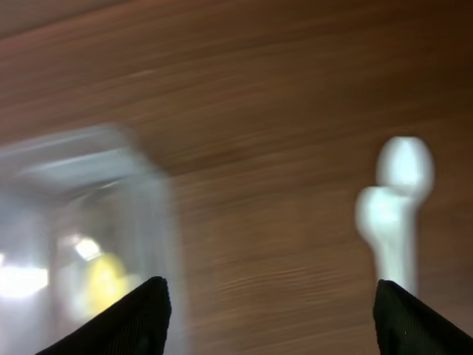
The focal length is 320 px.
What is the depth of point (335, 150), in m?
0.317
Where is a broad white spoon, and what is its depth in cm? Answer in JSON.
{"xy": [388, 201], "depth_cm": 29.6}
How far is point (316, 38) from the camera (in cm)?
35.0
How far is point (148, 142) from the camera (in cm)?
33.6
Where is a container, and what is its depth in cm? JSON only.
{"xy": [64, 197], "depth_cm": 32.1}
